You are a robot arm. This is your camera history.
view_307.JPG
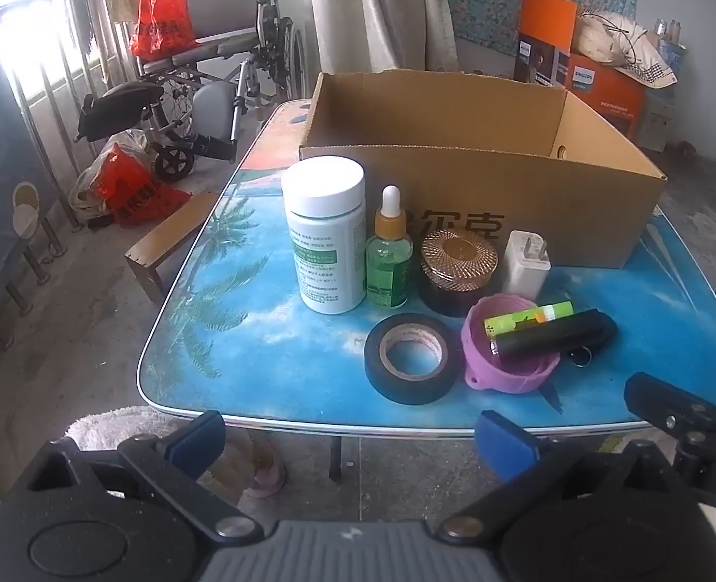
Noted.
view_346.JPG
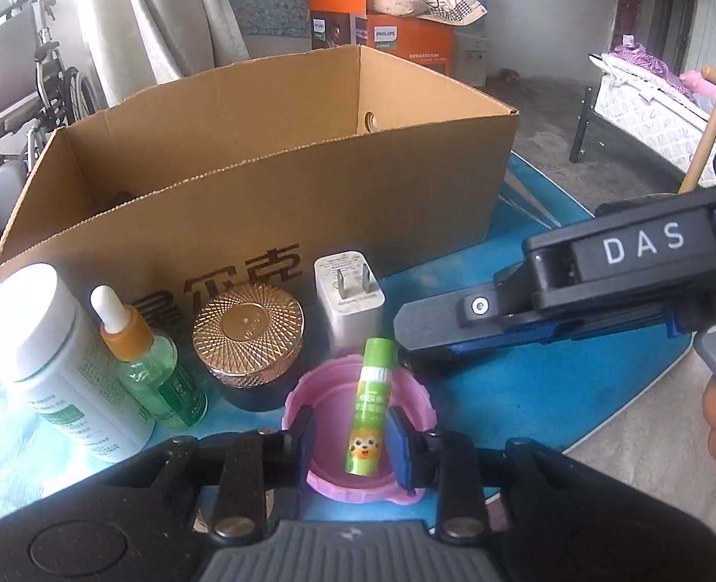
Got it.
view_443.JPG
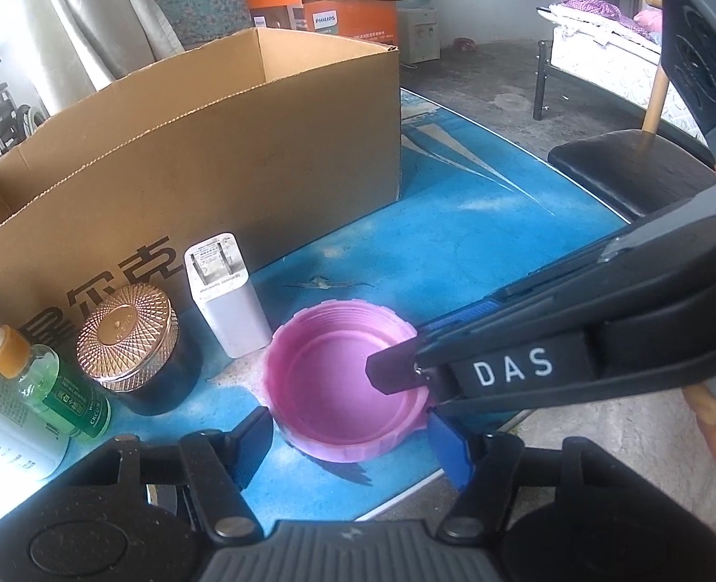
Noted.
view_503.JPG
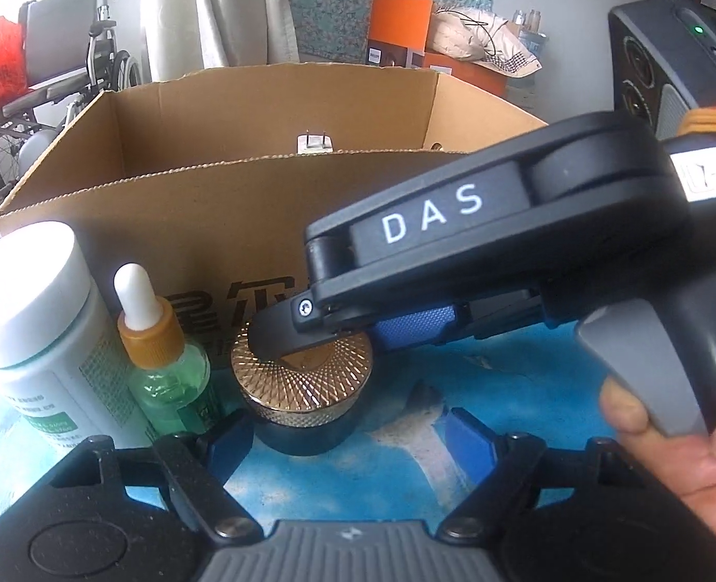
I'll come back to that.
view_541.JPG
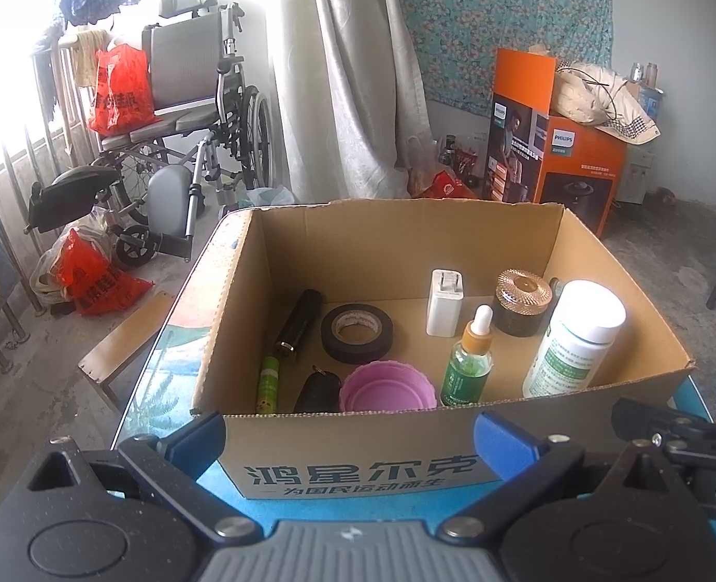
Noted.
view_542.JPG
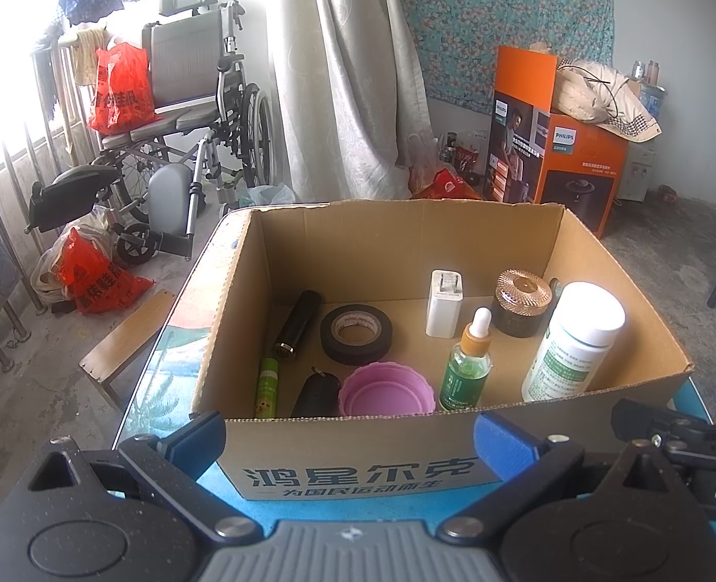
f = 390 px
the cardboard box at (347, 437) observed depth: 180 mm
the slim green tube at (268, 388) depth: 299 mm
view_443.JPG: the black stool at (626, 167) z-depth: 421 mm
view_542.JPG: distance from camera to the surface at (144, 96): 1055 mm
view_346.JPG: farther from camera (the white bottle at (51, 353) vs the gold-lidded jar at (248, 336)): The gold-lidded jar
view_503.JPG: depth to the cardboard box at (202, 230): 134 mm
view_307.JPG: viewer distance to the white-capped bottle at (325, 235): 238 mm
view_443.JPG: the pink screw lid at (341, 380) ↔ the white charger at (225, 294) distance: 64 mm
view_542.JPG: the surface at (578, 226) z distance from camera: 324 mm
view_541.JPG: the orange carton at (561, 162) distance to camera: 1222 mm
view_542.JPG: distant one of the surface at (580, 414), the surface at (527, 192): The surface at (527, 192)
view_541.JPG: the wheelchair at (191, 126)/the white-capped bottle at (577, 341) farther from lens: The wheelchair
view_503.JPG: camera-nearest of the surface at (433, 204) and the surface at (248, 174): The surface at (433, 204)
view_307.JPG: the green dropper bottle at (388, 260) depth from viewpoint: 264 mm
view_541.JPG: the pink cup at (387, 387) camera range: 304 mm
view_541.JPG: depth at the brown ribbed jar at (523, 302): 341 mm
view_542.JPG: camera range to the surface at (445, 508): 233 mm
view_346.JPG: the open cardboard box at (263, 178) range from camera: 169 mm
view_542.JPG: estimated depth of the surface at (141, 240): 1297 mm
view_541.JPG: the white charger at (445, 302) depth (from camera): 338 mm
